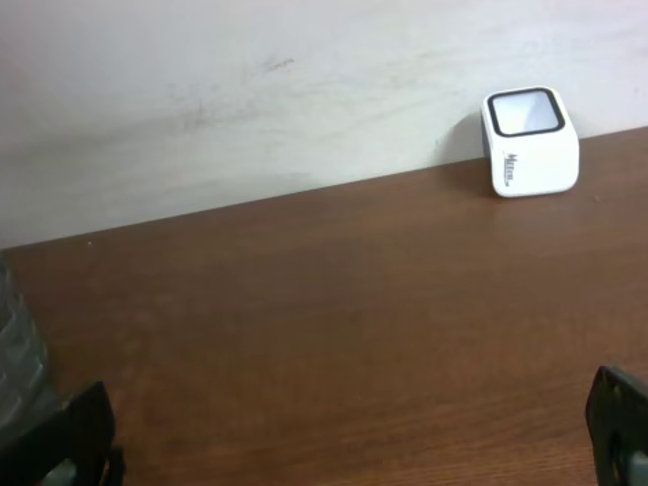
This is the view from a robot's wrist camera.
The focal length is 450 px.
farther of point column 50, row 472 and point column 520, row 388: Point column 520, row 388.
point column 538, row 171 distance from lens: 0.47 meters.
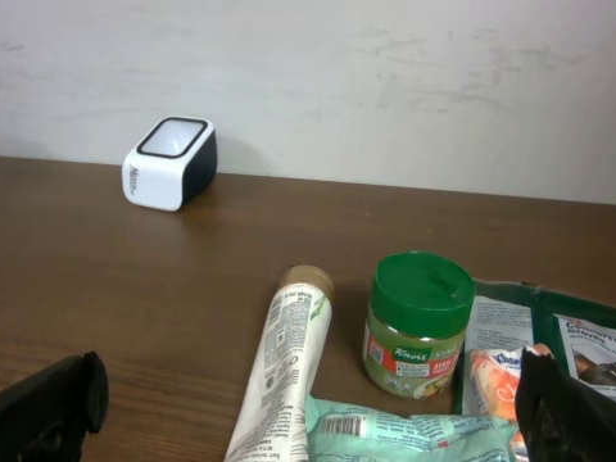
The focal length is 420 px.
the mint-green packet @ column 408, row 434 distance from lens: 0.24 meters.
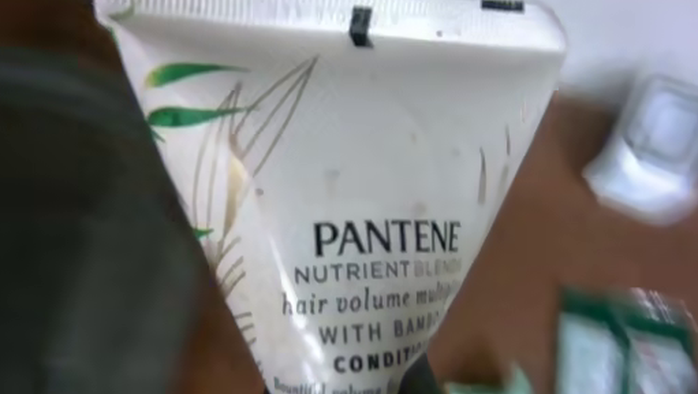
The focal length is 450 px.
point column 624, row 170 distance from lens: 0.49 meters.
